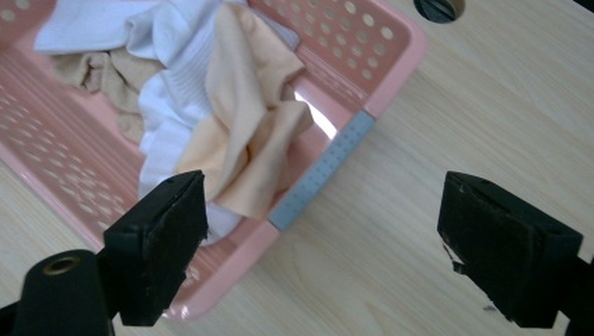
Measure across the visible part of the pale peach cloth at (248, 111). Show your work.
Real size ≈ 6.8 cm
Edge pixels: (211, 102), (306, 127)
Size in the image = sqrt((306 - 211)^2 + (127 - 102)^2) = 98 px
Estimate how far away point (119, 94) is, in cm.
23.4
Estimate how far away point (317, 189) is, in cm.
15.7
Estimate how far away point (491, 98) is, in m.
0.263
